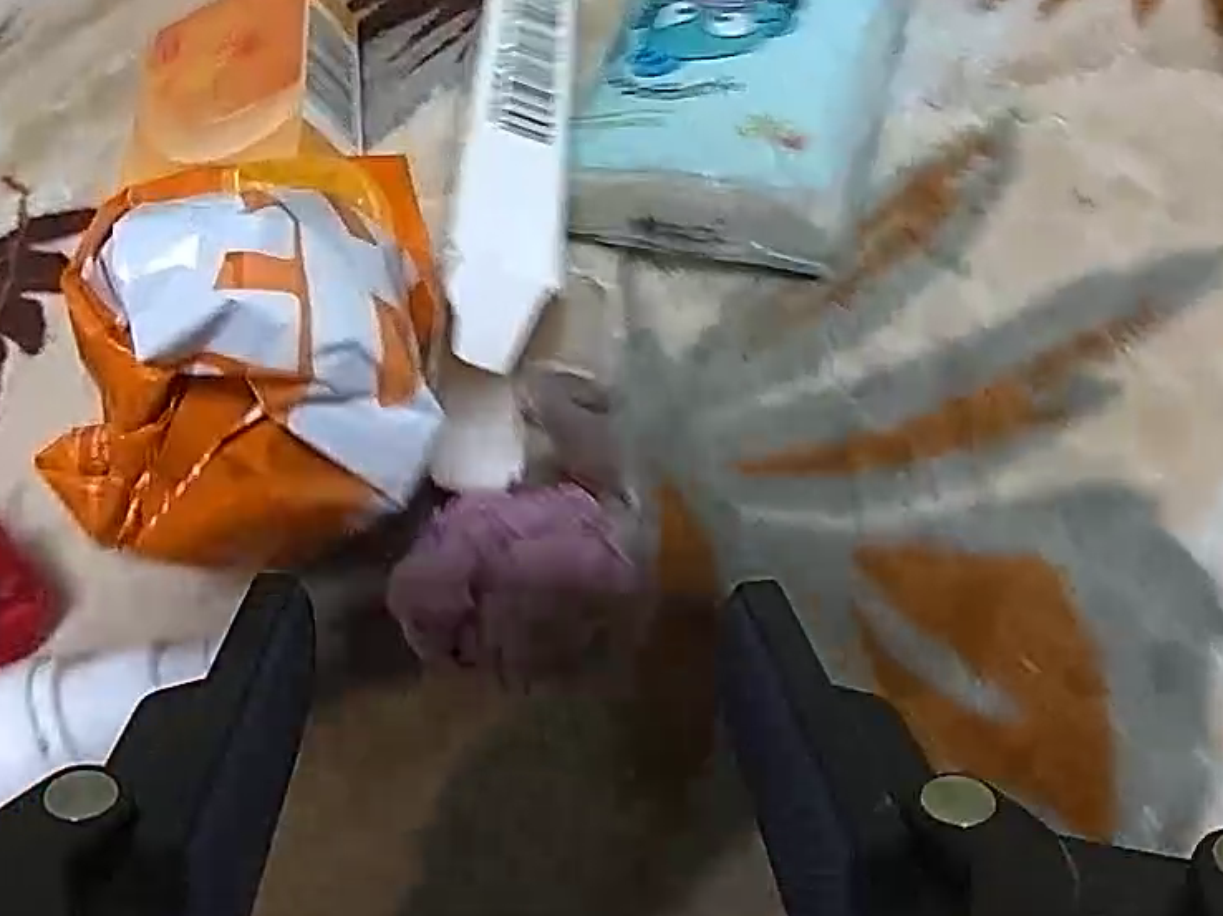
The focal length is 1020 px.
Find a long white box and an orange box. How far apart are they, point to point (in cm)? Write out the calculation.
Long white box: at (519, 115), depth ≈ 13.5 cm
Orange box: at (246, 65), depth ≈ 21.4 cm
Gap in the image plane ≈ 6.6 cm
Depth gap = 21.4 - 13.5 = 7.9 cm
Total distance = √(gap in the image plane² + depth gap²) = √(6.6² + 7.9²) = 10.3 cm
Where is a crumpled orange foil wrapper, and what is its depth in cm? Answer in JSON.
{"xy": [246, 365], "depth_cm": 12.2}
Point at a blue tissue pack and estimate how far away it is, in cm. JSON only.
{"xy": [743, 91], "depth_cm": 16.2}
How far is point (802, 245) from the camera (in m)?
0.160
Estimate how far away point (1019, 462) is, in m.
0.133
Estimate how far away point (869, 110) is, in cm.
16.5
